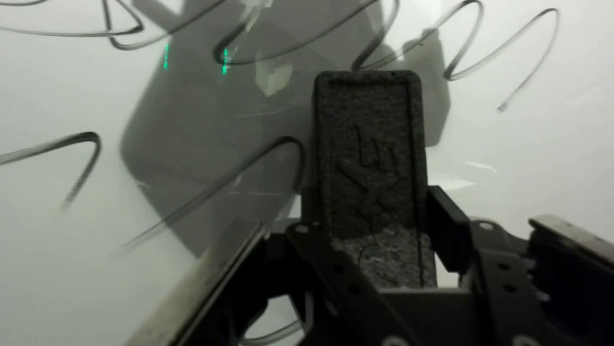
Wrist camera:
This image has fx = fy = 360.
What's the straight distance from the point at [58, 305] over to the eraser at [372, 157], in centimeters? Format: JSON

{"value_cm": 18.1}

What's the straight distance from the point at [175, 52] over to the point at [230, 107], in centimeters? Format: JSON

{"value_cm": 4.2}

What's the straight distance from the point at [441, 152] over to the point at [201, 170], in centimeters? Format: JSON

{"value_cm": 14.5}

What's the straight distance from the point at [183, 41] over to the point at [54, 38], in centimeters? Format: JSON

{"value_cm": 6.6}

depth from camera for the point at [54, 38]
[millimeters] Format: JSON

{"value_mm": 195}

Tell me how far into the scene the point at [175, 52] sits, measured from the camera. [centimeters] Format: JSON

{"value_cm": 20.4}

